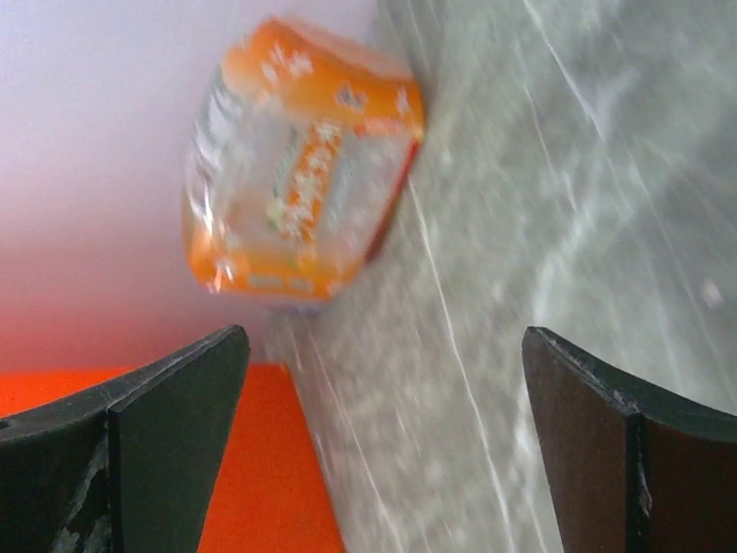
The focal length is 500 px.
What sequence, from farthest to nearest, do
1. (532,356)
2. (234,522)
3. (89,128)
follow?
(234,522), (89,128), (532,356)

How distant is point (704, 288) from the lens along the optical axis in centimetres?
14.2

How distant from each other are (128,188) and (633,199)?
0.349m

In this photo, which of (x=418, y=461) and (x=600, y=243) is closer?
(x=600, y=243)

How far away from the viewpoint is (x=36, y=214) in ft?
1.246

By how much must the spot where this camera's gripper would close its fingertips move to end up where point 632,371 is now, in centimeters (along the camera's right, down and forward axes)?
(8.5, 1.4, 1.5)

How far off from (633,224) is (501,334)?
8.1 centimetres

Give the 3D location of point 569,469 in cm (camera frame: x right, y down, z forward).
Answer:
(4.3, 4.2, 10.5)

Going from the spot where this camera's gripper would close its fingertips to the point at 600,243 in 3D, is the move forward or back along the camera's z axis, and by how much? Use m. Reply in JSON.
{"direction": "forward", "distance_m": 0.026}

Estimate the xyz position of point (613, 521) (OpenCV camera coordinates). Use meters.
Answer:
(0.042, 0.042, 0.083)

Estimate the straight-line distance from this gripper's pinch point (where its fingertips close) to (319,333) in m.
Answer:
0.282

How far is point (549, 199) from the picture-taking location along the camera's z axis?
0.647 feet

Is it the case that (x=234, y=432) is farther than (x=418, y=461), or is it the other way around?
(x=234, y=432)

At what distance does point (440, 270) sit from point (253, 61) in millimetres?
136

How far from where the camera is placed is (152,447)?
9.7 centimetres

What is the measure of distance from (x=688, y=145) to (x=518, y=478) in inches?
5.86

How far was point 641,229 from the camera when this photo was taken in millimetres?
161

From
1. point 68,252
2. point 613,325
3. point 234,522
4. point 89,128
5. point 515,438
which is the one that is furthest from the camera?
point 68,252

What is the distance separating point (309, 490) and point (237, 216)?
0.255m

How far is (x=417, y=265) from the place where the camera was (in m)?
0.288

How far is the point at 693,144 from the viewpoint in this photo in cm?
14.4

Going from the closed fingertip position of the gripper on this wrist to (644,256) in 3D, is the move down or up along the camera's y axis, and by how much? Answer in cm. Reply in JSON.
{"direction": "up", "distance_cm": 2.5}

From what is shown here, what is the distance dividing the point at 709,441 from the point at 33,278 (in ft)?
1.585

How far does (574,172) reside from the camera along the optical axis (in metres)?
0.186

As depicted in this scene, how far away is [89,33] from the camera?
0.296 meters

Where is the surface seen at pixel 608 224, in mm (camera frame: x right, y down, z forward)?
(86, -19, 172)

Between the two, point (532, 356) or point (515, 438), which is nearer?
point (532, 356)
